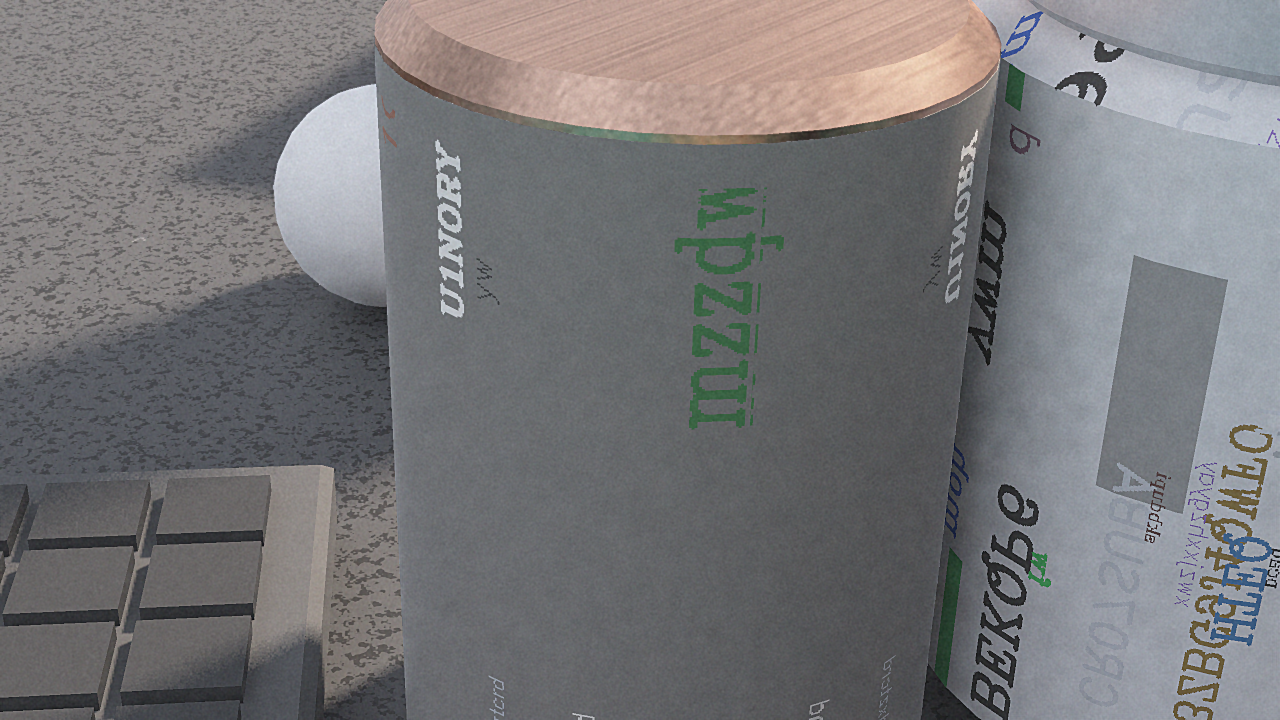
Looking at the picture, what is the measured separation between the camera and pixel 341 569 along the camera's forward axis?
0.982ft

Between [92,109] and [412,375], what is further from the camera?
[92,109]

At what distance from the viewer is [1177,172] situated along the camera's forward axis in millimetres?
208

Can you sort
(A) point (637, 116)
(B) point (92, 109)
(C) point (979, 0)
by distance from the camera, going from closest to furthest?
(A) point (637, 116) → (C) point (979, 0) → (B) point (92, 109)

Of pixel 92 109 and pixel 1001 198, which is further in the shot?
pixel 92 109

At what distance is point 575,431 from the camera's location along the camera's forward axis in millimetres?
203

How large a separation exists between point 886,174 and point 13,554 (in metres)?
0.155

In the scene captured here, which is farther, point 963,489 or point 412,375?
point 963,489

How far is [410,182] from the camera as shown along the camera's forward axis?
205 mm

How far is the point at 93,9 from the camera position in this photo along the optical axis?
55.9 centimetres

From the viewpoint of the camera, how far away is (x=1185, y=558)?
0.228 meters

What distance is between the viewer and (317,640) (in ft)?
0.860

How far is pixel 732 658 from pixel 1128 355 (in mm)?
60

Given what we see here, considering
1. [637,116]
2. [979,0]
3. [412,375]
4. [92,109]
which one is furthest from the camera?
[92,109]

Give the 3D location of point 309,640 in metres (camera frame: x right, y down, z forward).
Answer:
(-0.047, 0.040, 0.260)

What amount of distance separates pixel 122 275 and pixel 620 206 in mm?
234

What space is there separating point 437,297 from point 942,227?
5.8 centimetres

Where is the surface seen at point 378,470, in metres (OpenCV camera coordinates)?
(-0.047, 0.020, 0.327)

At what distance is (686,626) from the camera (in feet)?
0.699

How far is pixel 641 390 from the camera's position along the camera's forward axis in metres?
0.198

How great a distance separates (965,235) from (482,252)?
0.056 m

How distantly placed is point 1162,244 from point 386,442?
6.54 inches

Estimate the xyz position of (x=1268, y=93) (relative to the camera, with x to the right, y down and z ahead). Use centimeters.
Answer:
(7.0, -3.0, 20.4)
